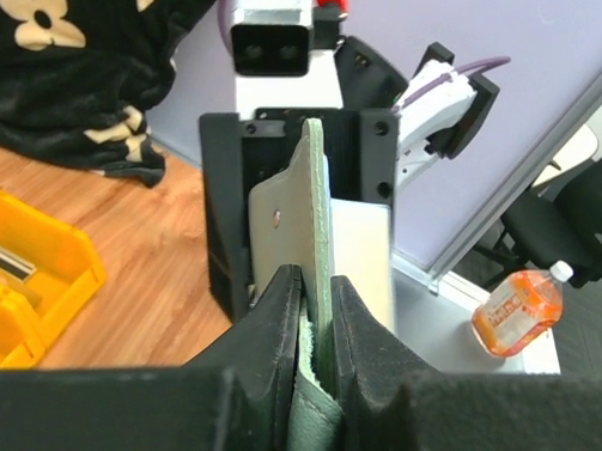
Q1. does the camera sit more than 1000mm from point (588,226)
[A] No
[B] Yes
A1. B

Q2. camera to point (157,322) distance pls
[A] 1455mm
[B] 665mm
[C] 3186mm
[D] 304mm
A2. B

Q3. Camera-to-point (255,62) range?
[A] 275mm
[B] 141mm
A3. A

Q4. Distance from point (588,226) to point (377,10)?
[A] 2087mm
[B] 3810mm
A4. A

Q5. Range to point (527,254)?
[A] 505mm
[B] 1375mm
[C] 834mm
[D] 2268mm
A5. D

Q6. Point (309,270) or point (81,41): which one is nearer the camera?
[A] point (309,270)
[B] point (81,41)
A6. A

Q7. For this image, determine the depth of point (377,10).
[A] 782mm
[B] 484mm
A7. A

